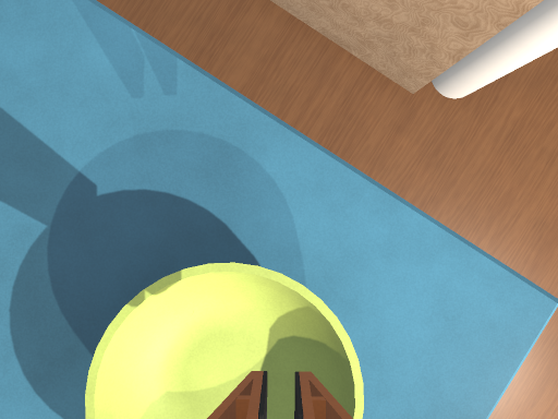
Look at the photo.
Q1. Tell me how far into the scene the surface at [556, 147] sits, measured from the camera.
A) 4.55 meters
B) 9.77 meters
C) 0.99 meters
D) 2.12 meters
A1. C

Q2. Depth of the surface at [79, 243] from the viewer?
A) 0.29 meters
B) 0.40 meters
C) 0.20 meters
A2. C

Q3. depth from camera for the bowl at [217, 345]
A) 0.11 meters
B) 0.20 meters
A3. B

